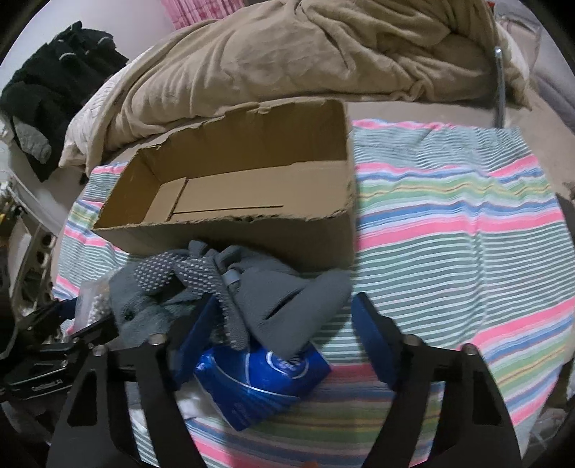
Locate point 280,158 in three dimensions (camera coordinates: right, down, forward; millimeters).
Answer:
(-3, -78, 216)

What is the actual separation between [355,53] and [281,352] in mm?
410

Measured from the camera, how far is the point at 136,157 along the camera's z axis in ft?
0.743

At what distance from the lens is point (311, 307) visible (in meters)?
0.107

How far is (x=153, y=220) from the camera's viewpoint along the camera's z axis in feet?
0.789

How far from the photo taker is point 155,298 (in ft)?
0.402

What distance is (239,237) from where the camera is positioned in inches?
5.03

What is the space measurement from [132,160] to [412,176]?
319mm

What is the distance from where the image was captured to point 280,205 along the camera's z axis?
0.198m

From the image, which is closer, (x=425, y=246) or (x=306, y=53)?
(x=425, y=246)

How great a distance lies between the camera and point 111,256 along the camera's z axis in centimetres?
22.2

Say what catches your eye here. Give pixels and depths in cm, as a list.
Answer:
- blue tissue pack (266, 378): 11.0 cm
- cardboard box (252, 230): 11.9 cm

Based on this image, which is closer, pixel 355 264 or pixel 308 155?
pixel 355 264

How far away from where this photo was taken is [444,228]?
0.137 m

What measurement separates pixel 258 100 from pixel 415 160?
1.036 ft

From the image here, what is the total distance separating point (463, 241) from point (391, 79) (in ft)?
1.045

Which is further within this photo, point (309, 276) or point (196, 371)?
point (309, 276)

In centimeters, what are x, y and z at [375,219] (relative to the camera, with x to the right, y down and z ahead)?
(7.1, -1.3, 16.2)
